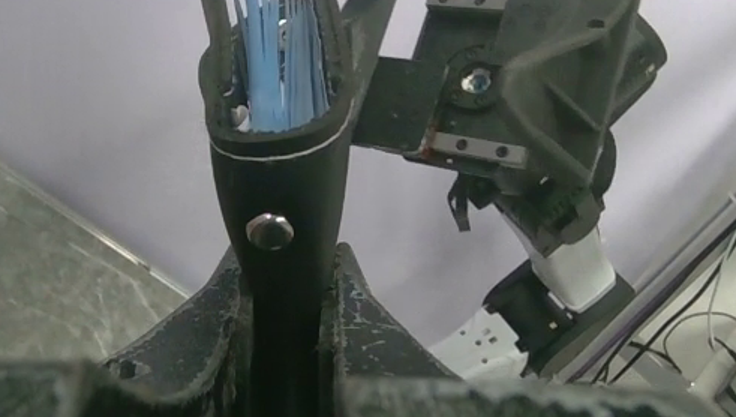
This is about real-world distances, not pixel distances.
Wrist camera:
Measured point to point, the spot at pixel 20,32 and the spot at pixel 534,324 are 72.6cm apart.
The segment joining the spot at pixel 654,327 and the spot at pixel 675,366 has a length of 6.8cm.
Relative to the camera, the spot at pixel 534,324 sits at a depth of 59.2cm.
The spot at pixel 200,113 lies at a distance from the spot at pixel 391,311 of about 36.2cm.
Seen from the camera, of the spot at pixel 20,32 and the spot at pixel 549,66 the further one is the spot at pixel 20,32.
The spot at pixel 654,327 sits 80.2cm from the camera.
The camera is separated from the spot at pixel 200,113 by 81.4cm.
